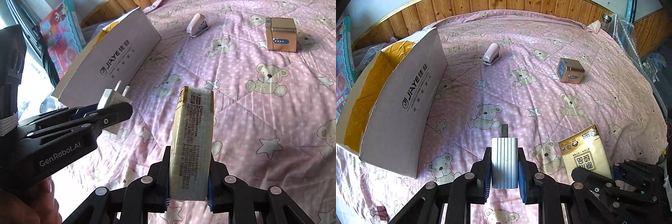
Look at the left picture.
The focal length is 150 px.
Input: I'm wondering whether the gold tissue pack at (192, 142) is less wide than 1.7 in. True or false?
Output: True.
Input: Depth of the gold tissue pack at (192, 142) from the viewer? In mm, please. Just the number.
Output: 89
